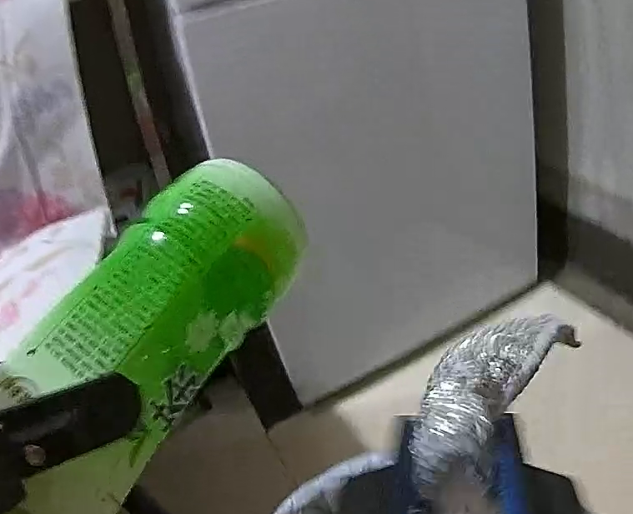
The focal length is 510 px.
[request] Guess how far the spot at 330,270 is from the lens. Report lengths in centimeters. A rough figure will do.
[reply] 72
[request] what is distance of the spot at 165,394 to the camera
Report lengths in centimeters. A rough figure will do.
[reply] 16
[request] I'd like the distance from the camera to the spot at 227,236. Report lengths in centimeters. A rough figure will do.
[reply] 19
